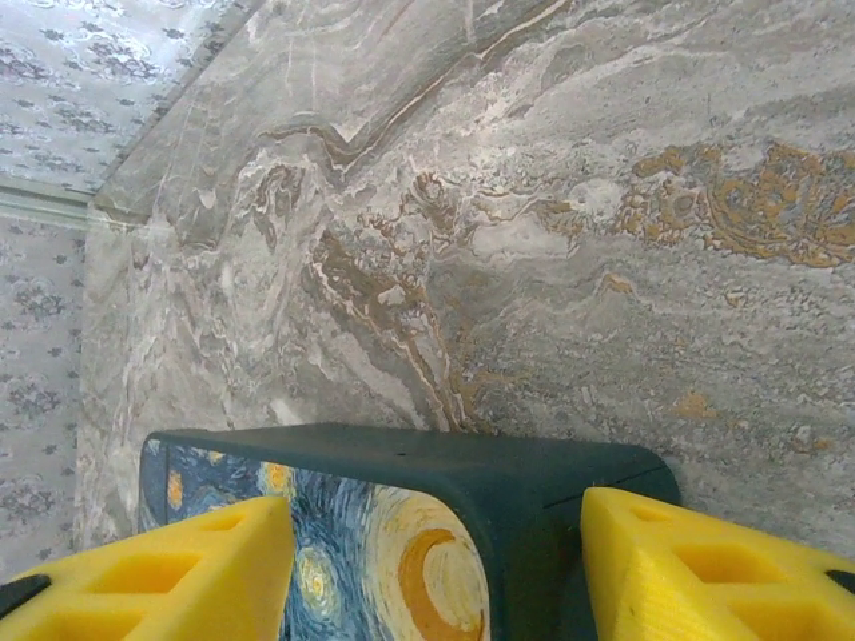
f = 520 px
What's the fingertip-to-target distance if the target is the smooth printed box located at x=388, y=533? 0.4 inches away.
